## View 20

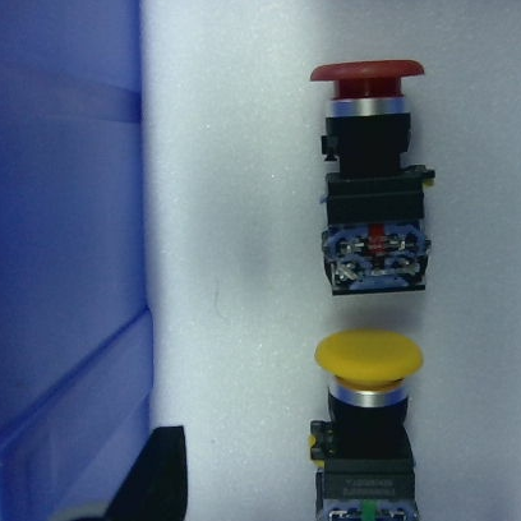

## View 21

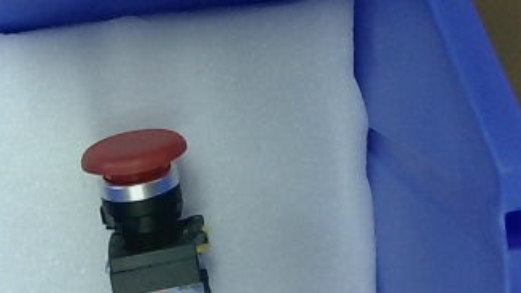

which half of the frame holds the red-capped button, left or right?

left

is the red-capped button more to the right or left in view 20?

right

